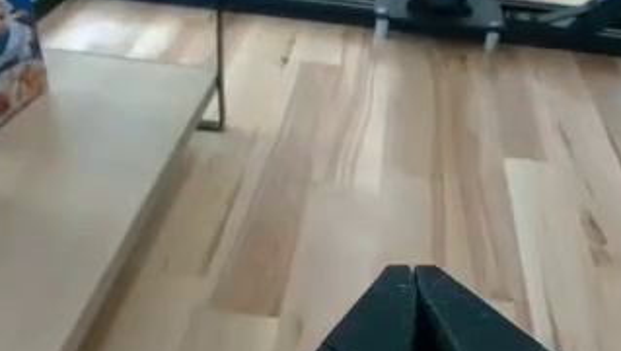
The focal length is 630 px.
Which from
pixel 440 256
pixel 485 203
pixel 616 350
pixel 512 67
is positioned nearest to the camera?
pixel 616 350

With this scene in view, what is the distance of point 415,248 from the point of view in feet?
1.218

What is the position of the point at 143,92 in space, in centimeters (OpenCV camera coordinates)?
(-10.4, -5.2, 40.8)

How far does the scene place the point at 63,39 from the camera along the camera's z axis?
0.570 metres

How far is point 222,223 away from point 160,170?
2.20 inches

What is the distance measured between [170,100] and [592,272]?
0.910ft

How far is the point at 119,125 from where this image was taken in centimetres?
37.8

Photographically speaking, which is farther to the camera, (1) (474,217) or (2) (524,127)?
(2) (524,127)

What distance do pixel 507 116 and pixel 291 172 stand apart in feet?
0.635

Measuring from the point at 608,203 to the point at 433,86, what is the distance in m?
0.183

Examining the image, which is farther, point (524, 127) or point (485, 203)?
point (524, 127)

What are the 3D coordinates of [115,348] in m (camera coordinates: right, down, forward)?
(-0.092, 0.082, 0.306)

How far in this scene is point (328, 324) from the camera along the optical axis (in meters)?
0.322

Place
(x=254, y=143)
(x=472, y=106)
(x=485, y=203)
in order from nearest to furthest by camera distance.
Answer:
(x=485, y=203), (x=254, y=143), (x=472, y=106)

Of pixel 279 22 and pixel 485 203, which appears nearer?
pixel 485 203

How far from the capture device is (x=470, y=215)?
39.7cm

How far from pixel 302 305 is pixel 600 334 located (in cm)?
15.9

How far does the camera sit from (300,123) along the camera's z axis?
0.476 metres

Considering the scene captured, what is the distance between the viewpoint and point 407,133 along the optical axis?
47.3cm

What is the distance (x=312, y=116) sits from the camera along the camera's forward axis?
0.487 m

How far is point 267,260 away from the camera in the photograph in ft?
1.174

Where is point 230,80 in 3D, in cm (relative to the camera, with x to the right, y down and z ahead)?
(-6.4, -7.7, 52.4)

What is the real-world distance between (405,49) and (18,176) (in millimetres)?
370
